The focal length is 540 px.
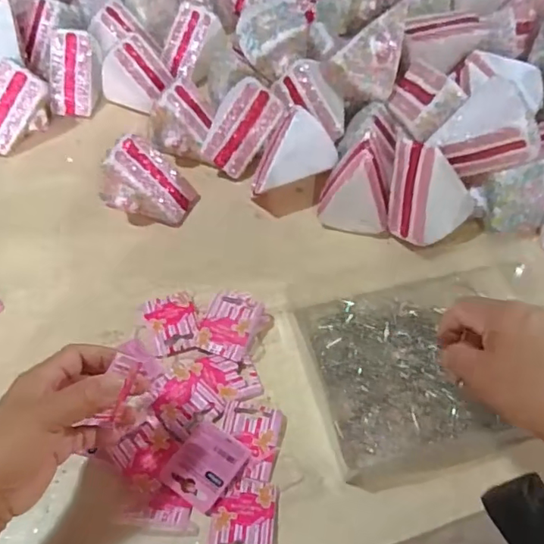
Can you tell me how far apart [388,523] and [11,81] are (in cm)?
55.7

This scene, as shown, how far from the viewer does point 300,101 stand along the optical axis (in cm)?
60.6

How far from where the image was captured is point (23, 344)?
1.499ft

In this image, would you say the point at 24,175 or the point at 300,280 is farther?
the point at 24,175

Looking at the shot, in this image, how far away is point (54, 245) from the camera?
53.5 cm

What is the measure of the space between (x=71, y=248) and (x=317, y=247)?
0.792 ft

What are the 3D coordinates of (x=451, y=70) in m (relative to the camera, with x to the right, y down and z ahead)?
(0.182, -0.200, 0.613)

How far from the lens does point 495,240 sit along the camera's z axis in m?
0.554

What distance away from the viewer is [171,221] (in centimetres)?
54.7

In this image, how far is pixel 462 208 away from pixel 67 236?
37.9 centimetres

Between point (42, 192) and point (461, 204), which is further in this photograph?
point (42, 192)

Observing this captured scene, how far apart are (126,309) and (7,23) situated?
1.203ft

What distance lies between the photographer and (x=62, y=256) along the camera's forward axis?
530 millimetres

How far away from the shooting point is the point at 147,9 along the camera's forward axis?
2.298 feet

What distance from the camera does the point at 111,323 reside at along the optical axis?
19.11 inches

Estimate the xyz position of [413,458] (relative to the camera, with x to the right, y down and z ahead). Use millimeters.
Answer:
(110, 147, 413)

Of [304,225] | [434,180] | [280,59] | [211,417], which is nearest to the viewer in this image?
[211,417]

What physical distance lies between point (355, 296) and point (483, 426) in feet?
0.504

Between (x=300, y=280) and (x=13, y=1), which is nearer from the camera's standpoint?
(x=300, y=280)

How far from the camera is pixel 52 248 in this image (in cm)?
53.2

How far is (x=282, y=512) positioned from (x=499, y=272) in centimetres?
30.9

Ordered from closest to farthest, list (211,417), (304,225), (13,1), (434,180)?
(211,417) < (434,180) < (304,225) < (13,1)

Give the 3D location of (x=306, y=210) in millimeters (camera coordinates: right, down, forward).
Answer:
(33, -58, 568)
